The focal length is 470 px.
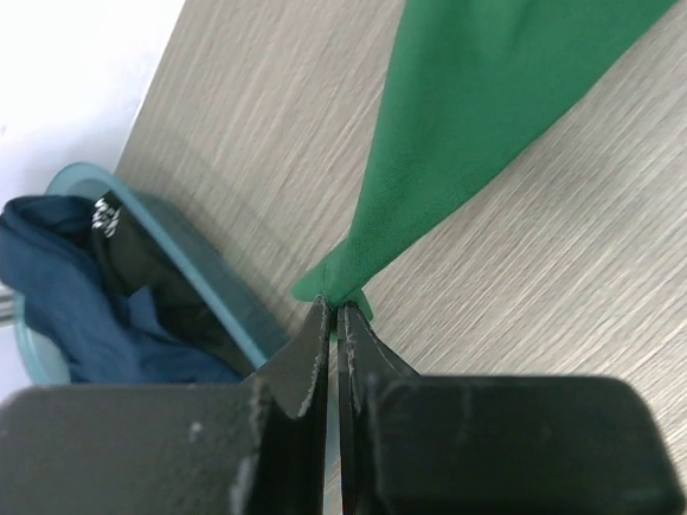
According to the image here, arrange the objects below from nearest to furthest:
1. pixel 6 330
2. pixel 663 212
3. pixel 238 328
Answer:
pixel 663 212 < pixel 238 328 < pixel 6 330

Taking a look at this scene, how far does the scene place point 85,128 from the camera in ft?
1.403

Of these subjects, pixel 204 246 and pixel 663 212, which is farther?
pixel 204 246

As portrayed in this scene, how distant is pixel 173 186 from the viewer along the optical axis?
17.27 inches

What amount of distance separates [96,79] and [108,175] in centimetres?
10.1

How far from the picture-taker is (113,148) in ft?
1.525

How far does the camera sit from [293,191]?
1.199ft

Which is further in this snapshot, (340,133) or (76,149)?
(76,149)

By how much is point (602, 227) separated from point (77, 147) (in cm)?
44.3

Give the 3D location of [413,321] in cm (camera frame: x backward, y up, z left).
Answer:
(-32.2, -4.4, -4.9)

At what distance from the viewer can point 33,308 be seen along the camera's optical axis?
0.446 metres

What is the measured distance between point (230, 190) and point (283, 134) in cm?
7.3

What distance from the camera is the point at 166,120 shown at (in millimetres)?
434

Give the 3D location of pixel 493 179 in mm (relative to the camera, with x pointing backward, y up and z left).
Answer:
(-281, 48, -91)

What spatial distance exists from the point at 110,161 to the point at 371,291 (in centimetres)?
31.7

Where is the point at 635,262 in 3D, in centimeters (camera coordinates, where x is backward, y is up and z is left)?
(-24.7, -0.3, -15.8)

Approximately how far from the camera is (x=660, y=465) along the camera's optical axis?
0.103 feet

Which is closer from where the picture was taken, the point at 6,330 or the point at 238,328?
the point at 238,328

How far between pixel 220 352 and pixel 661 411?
0.928ft

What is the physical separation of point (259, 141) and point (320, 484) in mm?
346

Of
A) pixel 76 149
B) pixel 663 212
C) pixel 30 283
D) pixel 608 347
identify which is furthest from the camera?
pixel 76 149

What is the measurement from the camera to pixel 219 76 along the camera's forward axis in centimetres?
39.3

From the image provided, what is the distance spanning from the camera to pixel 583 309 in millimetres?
264
